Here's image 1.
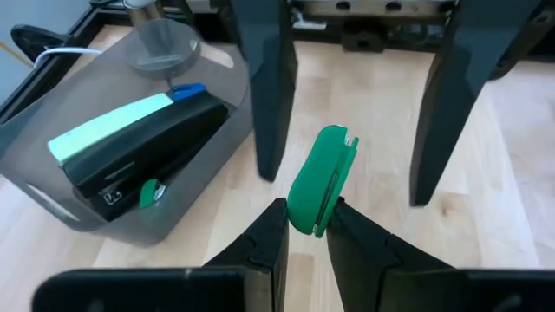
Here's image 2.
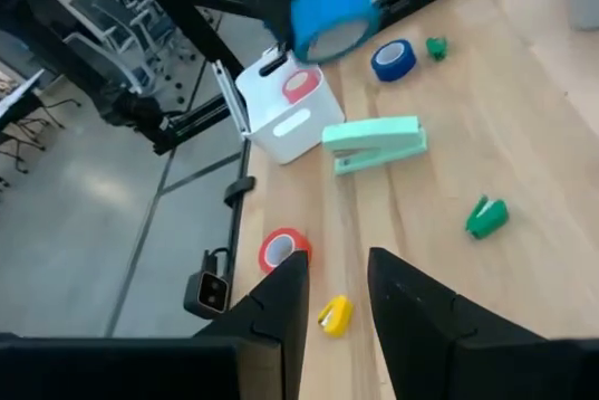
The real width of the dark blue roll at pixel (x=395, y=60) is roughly 6.0 cm.
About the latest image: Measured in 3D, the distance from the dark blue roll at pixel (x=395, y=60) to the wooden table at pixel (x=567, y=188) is 28.5 cm.
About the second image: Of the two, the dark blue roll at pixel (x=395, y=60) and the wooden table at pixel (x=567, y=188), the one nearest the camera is the wooden table.
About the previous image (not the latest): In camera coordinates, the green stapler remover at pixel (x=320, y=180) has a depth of 9.4 cm.
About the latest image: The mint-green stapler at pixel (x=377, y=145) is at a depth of 41.9 cm.
